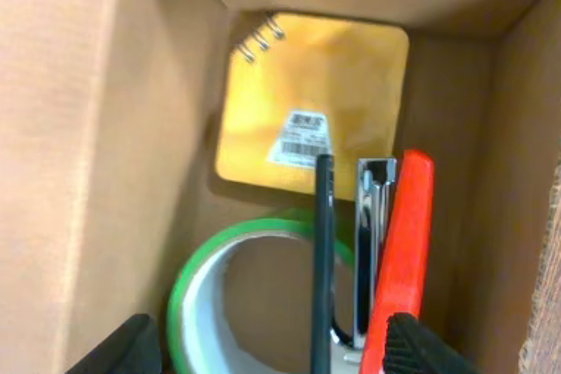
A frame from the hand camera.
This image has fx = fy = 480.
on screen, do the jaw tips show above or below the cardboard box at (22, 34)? below
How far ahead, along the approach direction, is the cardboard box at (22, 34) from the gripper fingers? 8.1 cm
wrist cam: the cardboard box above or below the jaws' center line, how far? 4.5 cm up
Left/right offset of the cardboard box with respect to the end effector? 7.9 cm to the left
